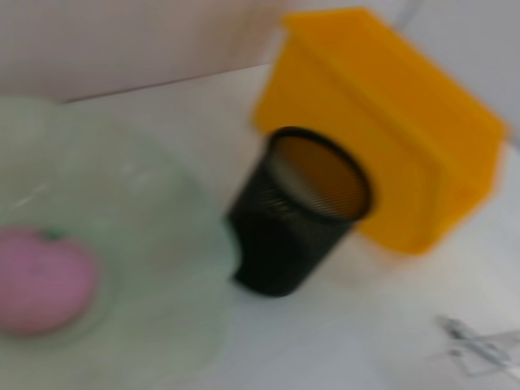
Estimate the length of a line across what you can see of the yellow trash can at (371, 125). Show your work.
Real size ≈ 22.3 cm
Edges: (282, 52), (471, 208)
Apparent size = √((471 − 282)² + (208 − 52)²) = 245 px
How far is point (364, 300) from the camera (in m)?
0.409
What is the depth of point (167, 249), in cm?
33.7
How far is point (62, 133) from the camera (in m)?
0.333
